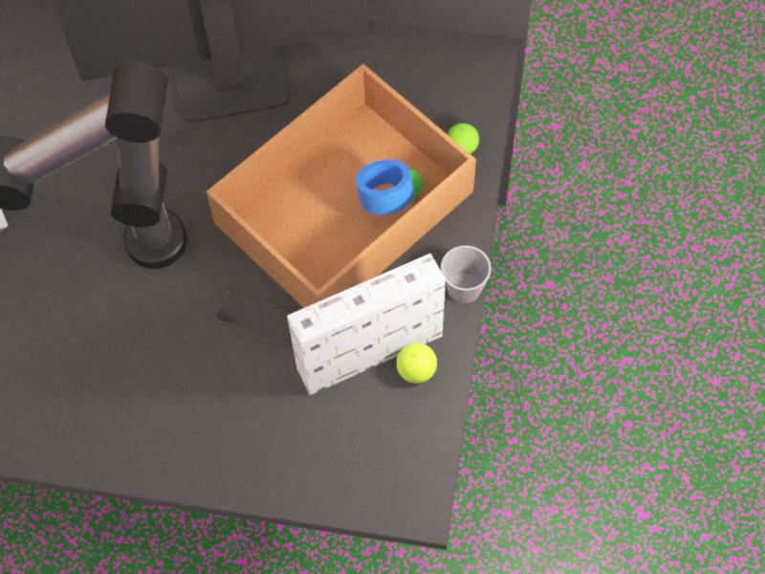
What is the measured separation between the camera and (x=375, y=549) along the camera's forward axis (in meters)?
3.098

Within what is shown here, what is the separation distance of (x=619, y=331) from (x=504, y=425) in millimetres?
364

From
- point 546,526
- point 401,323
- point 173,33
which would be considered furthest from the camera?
point 546,526

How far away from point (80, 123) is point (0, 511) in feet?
4.054

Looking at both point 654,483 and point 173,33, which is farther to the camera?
point 654,483

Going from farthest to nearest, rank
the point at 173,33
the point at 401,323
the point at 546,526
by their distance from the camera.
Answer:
the point at 546,526 > the point at 173,33 > the point at 401,323

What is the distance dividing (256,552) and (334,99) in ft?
3.447

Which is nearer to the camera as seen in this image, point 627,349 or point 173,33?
point 173,33

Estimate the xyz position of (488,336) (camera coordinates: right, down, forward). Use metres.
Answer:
(0.250, 0.116, 3.319)

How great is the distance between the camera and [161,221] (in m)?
2.551

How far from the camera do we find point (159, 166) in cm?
248.3

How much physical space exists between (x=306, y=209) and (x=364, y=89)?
26.9 cm

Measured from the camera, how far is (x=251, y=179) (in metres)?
2.652

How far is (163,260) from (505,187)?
106.7 centimetres

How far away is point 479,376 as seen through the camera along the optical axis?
3.274 meters

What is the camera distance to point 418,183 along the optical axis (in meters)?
2.653

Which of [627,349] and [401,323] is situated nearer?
[401,323]

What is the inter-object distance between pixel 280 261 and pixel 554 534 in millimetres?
1012

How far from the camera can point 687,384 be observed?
3257mm

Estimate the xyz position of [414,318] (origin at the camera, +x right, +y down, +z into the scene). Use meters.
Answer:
(0.056, 0.054, 2.439)

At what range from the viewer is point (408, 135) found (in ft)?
8.960

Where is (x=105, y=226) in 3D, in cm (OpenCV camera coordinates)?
(-52.9, -11.6, 268.2)

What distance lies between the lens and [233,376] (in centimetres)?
254.1
